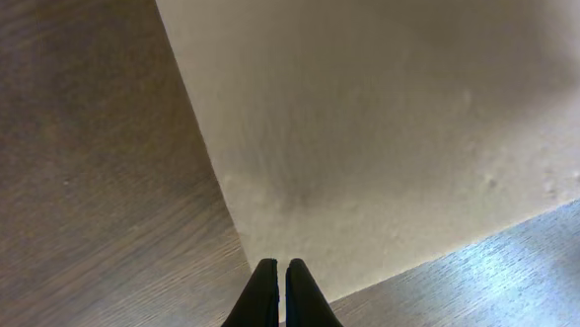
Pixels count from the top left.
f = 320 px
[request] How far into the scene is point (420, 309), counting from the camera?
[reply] 25.7 centimeters from the camera.
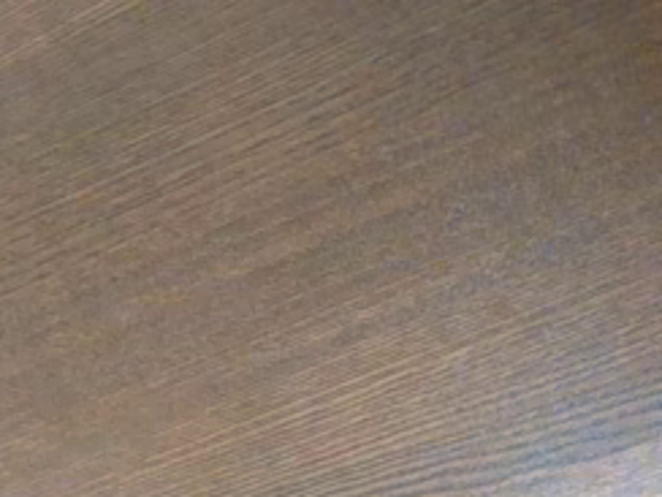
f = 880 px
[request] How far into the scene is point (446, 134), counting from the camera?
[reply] 41.0 centimeters from the camera.
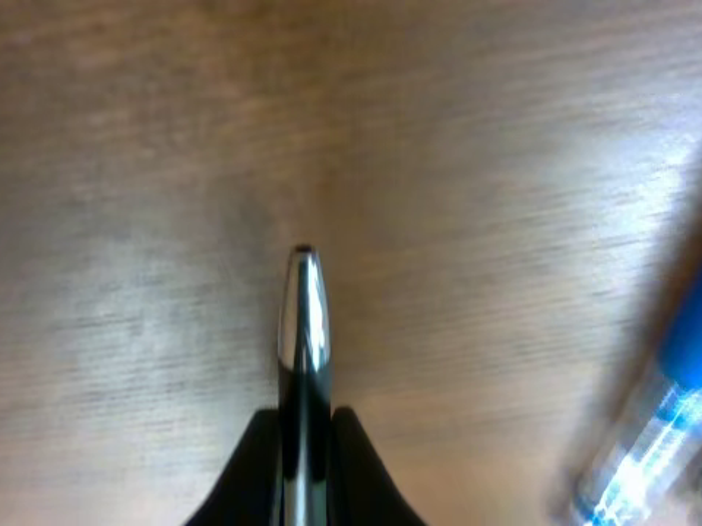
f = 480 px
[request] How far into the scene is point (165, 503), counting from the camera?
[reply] 12.5 centimeters from the camera.
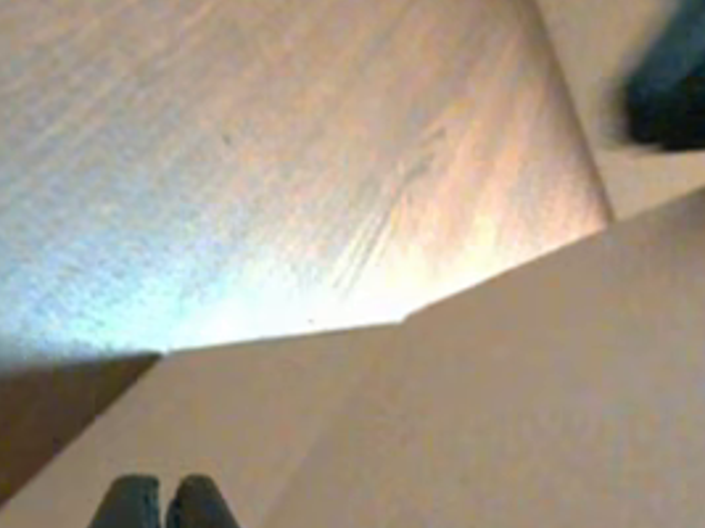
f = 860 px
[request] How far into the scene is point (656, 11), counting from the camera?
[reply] 88.5 centimeters from the camera.
